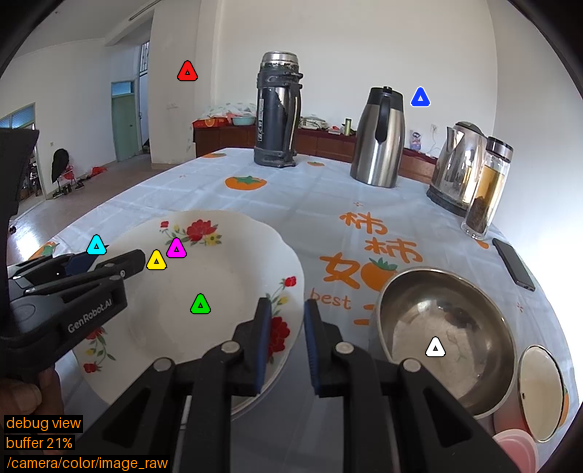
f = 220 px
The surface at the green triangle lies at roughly 155 millimeters from the camera.
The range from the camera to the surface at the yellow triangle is 170 millimeters.
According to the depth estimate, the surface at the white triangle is 127 millimeters from the camera.
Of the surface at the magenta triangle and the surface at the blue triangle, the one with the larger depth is the surface at the blue triangle.
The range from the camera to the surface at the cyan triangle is 248 millimeters.
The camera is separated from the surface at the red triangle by 2259 millimeters.
